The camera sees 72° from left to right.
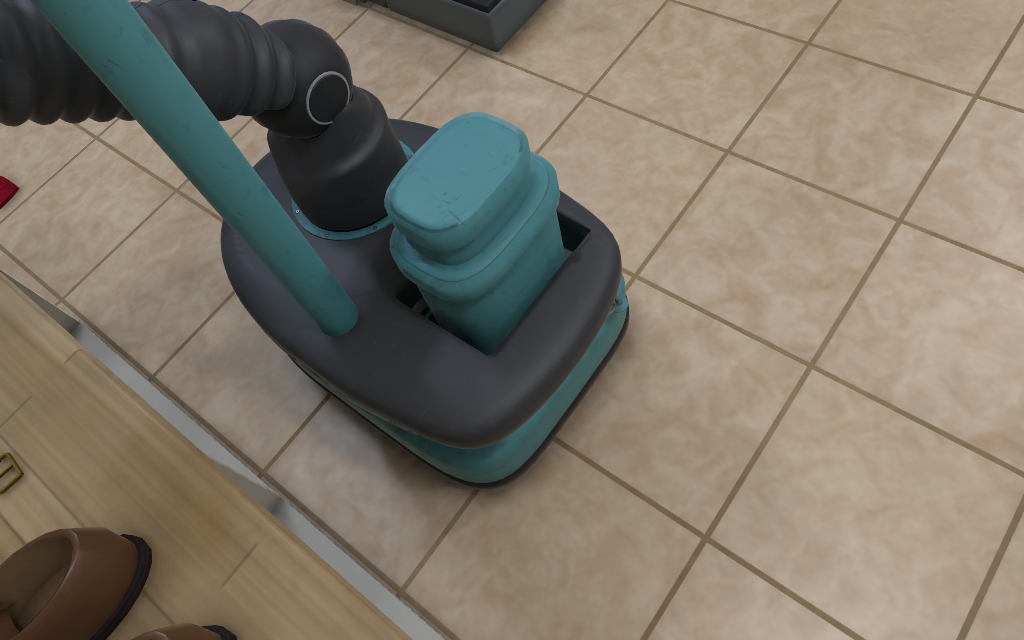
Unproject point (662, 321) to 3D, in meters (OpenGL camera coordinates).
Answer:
(0.247, -0.002, -1.153)

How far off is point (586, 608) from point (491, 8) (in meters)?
1.15

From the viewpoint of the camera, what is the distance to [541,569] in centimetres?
100.2

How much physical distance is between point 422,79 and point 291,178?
0.78 m

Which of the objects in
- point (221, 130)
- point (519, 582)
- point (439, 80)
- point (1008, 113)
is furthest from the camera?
point (439, 80)

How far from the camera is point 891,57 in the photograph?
133.2 cm

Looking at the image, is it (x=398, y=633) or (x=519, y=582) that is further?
(x=519, y=582)

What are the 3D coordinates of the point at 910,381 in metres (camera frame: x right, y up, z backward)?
(0.587, -0.091, -1.037)

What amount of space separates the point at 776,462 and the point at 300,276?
713 mm

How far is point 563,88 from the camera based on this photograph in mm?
1442

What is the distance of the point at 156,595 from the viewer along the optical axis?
0.57m

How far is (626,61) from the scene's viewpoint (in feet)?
4.75

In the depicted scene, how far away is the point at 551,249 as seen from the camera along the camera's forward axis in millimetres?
807

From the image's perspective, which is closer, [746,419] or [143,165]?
[746,419]

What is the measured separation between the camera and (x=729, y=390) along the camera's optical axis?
1079 millimetres

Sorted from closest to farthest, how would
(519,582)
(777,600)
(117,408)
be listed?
(117,408), (777,600), (519,582)

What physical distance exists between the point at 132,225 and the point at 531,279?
1.07m

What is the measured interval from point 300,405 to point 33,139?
106.6 cm

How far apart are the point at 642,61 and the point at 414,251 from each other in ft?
3.02

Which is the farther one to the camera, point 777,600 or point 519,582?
point 519,582

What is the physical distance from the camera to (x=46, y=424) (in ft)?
2.19

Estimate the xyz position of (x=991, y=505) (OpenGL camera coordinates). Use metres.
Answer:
(0.641, -0.248, -0.941)

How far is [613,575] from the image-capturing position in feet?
3.22
